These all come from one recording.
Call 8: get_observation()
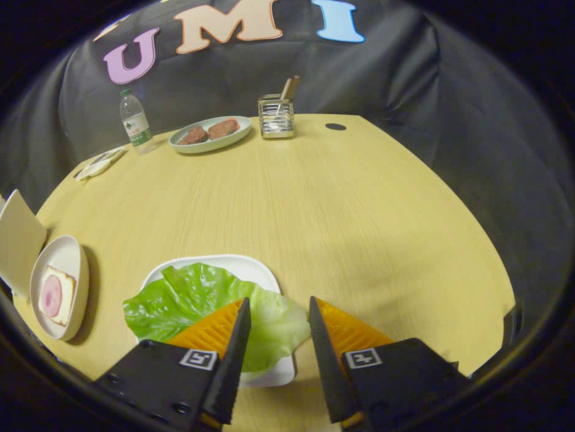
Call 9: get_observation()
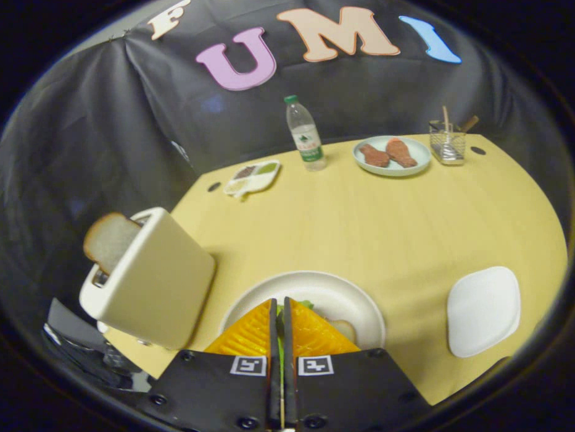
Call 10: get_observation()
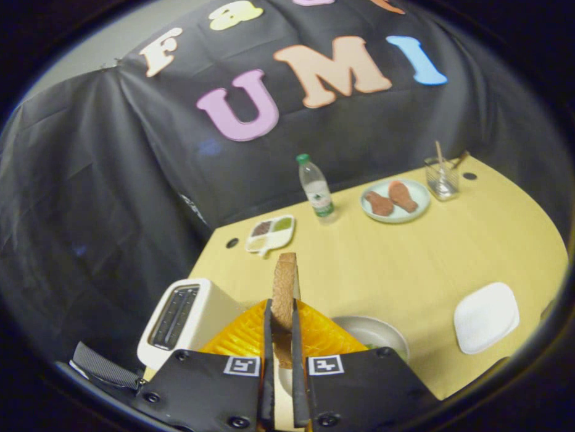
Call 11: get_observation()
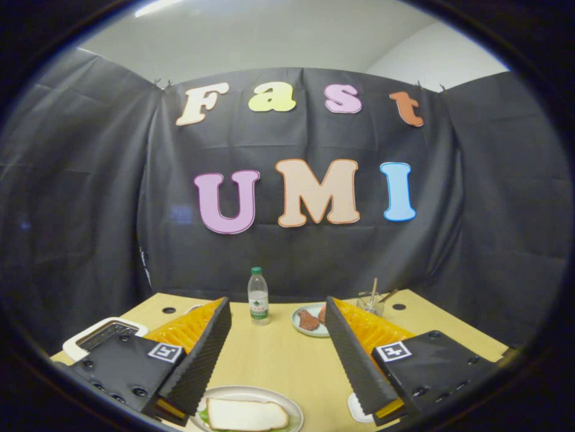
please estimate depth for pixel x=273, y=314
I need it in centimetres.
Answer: 67.0 centimetres
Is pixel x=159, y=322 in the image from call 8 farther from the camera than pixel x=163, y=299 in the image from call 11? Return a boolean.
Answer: false
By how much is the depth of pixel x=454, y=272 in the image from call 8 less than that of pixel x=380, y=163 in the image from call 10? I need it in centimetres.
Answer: 56.7 centimetres
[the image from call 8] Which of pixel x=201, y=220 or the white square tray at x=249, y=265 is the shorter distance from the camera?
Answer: the white square tray at x=249, y=265
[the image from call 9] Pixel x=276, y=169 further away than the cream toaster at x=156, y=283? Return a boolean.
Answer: true
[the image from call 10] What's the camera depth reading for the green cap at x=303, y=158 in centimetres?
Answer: 49.8 centimetres
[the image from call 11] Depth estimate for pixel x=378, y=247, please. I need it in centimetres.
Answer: 86.9 centimetres
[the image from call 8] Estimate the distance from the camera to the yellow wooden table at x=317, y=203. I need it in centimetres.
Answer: 27.1 centimetres
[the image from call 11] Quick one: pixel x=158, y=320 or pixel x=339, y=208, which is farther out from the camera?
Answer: pixel x=339, y=208
